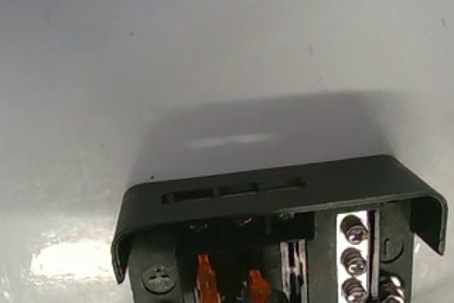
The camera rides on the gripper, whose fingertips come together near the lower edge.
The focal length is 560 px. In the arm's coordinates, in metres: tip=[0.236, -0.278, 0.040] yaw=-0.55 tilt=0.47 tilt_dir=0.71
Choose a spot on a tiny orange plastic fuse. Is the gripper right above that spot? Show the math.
Tiny orange plastic fuse: at (207, 279)
Spot straight below the gripper: (231, 278)
Error right in the image ≈ -0.007 m
Error up in the image ≈ 0.003 m
Image right, in the arm's axes = (cos(yaw), sin(yaw)) = (cos(-0.55), sin(-0.55)) = (0.853, -0.523)
Image up, in the arm's axes = (-sin(yaw), cos(yaw)) = (0.523, 0.853)
Move = error right × image right + error up × image up = -0.007 × (0.853, -0.523) + 0.003 × (0.523, 0.853) = (-0.004, 0.006) m
New position = tip + move = (0.236, -0.278) + (-0.004, 0.006) = (0.232, -0.272) m
Distance to move = √((-0.004)² + 0.006²) = 0.007 m
Lined up (within 0.02 m)? 0.007 < 0.02, so yes
